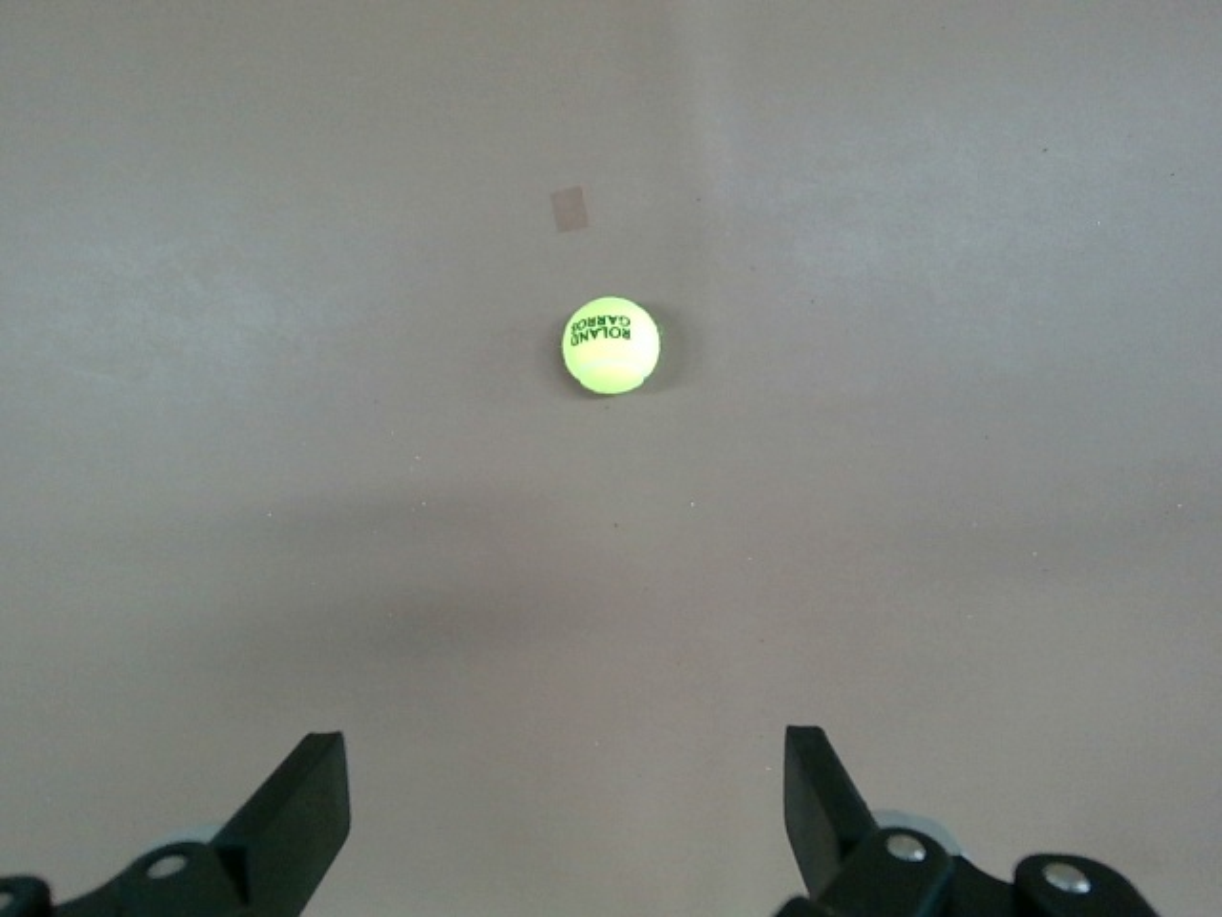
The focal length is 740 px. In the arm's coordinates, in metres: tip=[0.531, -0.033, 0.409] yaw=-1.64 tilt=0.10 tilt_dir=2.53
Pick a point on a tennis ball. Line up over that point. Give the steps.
Tennis ball: pixel (613, 342)
Where the gripper would land: (630, 455)
Gap right in the image ≈ -0.008 m
Gap up in the image ≈ 0.087 m
Image right, in the arm's axes = (cos(yaw), sin(yaw)) = (cos(-1.64), sin(-1.64)) = (-0.069, -0.998)
Image up, in the arm's axes = (-sin(yaw), cos(yaw)) = (0.998, -0.069)
Move = gap right · image right + gap up · image up = -0.008 · (-0.069, -0.998) + 0.087 · (0.998, -0.069) = (0.087, 0.002) m
New position = tip + move = (0.531, -0.033) + (0.087, 0.002) = (0.618, -0.031) m
Length of the move = √(0.087² + 0.002²) = 0.087 m
Already lined up (within 0.02 m)? 0.087 ≥ 0.02, so no
